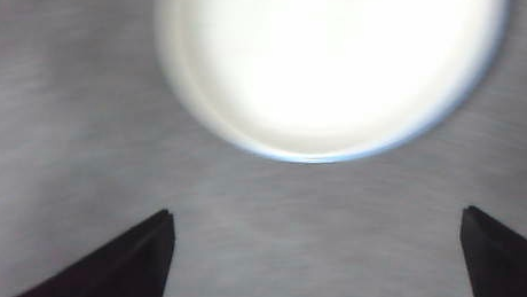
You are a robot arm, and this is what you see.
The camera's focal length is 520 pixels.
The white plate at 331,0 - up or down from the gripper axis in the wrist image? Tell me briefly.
Up.
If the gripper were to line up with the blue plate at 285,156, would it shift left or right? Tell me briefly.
The blue plate at 285,156? left.
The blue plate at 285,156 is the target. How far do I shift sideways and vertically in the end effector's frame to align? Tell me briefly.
The gripper should go 1.9 cm left and 7.1 cm down.
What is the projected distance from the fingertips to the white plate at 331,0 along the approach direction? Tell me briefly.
Close to 24.0 cm.
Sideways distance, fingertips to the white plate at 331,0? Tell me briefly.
It's 0.9 cm right.
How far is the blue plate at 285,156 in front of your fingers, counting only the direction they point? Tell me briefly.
Something like 17.2 cm.
